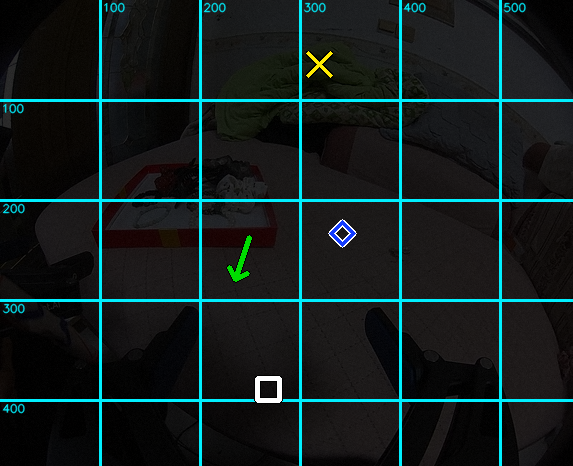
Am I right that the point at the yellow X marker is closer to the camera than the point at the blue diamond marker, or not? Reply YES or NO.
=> NO.
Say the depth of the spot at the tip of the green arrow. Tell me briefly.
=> 24.4 cm or so.
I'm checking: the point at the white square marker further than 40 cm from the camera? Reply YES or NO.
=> NO.
